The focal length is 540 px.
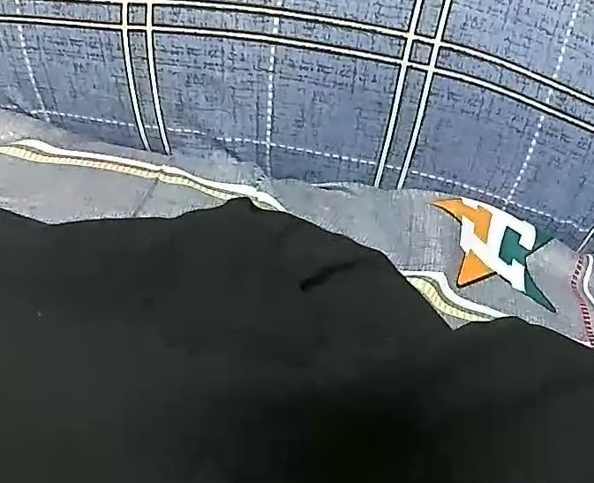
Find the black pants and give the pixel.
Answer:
(171, 387)

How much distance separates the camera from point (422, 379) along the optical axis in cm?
19.7

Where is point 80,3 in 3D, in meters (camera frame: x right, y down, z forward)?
(-0.125, -0.141, 0.275)

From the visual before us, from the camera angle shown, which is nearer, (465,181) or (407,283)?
(407,283)

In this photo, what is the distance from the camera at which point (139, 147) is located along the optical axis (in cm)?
34.2

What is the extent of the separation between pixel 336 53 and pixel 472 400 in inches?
7.61

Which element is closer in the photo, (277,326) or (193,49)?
(277,326)

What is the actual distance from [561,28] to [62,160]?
0.292 m

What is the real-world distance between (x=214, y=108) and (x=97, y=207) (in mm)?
91

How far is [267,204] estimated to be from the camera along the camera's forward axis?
295mm

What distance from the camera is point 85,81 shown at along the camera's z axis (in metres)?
0.307

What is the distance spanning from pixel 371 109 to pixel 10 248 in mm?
203

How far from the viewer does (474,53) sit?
0.908 ft

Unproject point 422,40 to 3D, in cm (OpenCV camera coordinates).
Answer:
(6.4, -11.2, 27.6)

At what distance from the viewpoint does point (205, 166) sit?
0.322 metres

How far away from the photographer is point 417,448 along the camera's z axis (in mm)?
178

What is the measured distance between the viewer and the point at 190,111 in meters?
0.318

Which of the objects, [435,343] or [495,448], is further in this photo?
[435,343]
